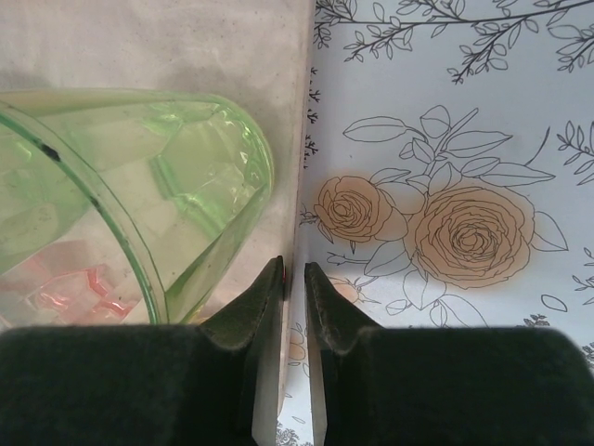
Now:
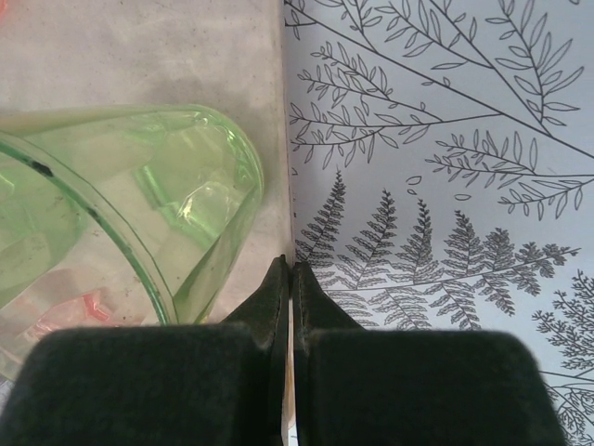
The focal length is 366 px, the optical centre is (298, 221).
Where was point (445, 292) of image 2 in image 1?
out of view
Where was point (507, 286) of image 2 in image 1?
out of view
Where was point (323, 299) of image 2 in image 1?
on the gripper
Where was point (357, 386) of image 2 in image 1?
on the gripper
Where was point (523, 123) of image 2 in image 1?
out of view
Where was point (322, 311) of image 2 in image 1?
on the gripper
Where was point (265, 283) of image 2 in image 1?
on the gripper
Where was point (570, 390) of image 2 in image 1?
out of view
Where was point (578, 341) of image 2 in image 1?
out of view
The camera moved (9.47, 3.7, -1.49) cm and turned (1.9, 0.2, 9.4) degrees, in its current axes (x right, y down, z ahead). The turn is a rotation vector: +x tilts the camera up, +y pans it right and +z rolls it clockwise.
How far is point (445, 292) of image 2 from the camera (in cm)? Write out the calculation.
In image 1: out of view, so can't triangulate
Depth by eye ≈ 14.1 cm
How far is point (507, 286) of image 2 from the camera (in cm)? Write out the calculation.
In image 1: out of view, so can't triangulate
Depth by eye ≈ 13.2 cm
